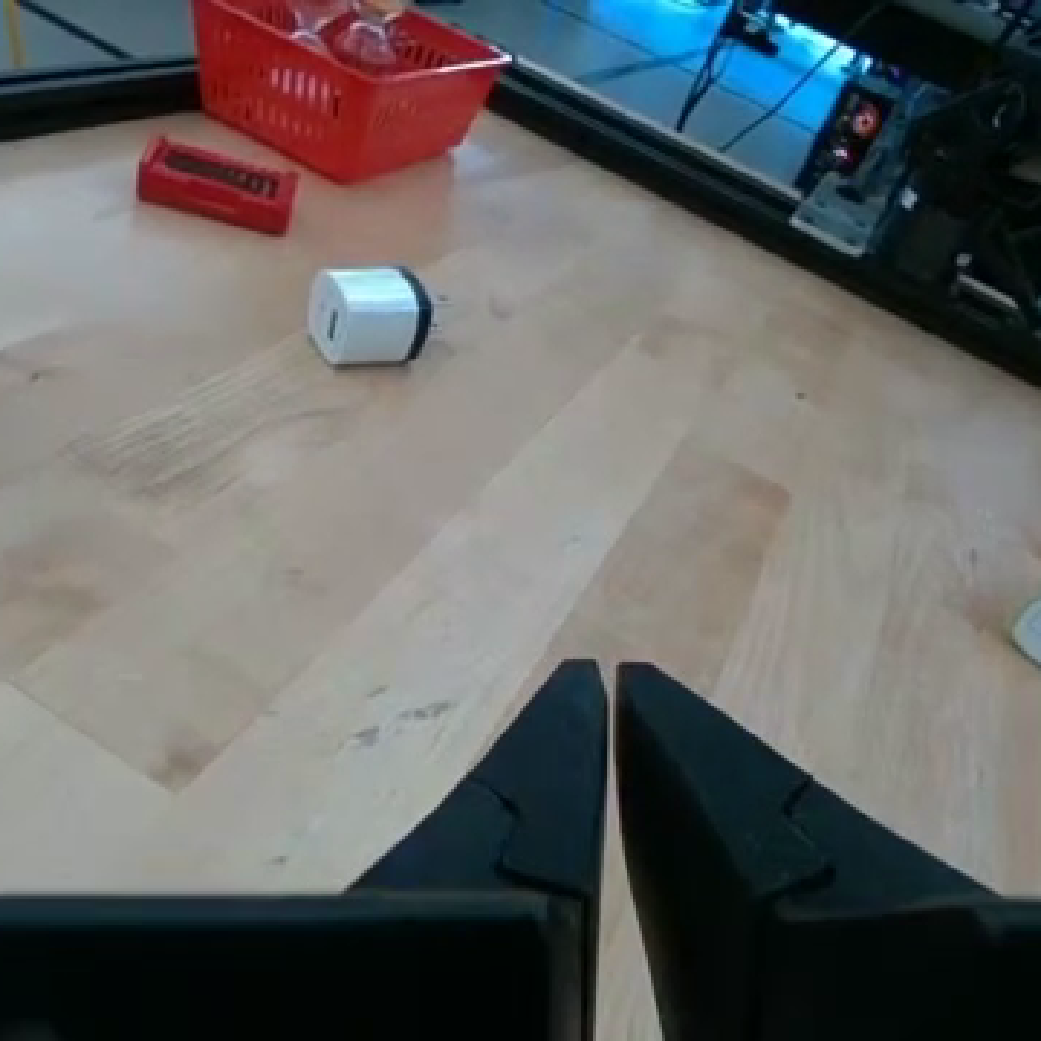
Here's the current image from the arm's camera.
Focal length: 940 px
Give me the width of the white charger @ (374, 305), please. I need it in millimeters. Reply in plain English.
The true width of the white charger @ (374, 305) is 44 millimeters.
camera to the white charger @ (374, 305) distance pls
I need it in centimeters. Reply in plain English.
Along the camera's viewing axis, the white charger @ (374, 305) is 32.2 centimeters out.
